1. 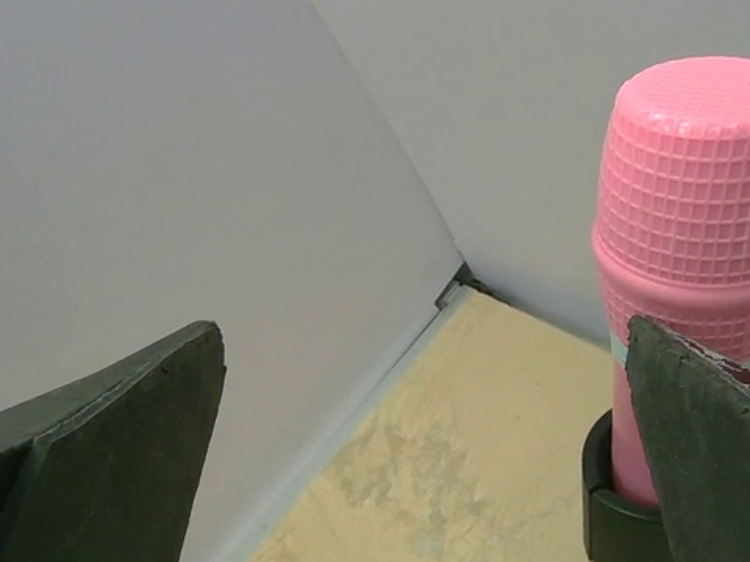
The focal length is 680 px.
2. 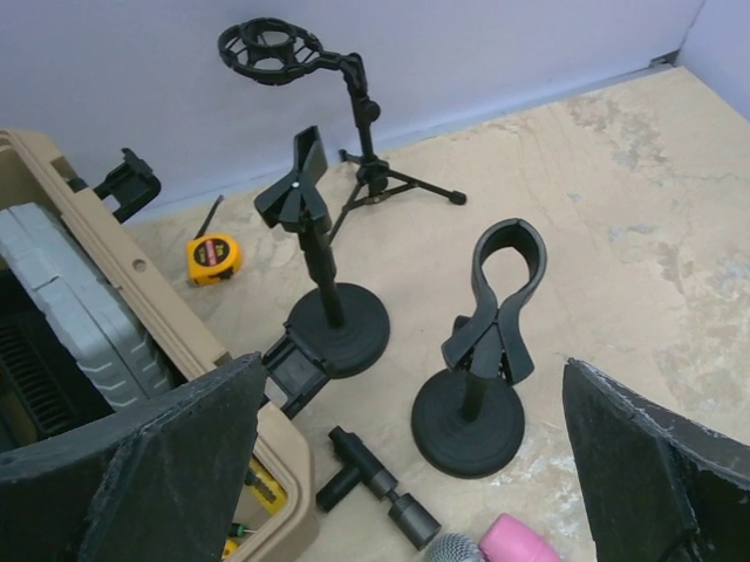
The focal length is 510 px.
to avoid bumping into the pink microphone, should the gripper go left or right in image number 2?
left
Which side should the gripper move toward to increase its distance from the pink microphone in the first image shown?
left
